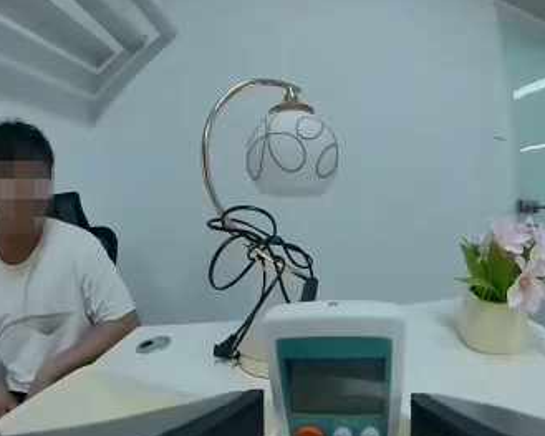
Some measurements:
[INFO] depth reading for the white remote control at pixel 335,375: 7.4 cm
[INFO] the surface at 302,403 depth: 7.6 cm
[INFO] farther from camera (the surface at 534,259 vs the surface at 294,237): the surface at 294,237
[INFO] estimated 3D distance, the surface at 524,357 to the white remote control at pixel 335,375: 36.4 cm
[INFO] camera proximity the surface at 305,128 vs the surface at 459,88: the surface at 305,128
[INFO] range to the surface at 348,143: 114.6 cm
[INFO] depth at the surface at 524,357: 19.5 cm
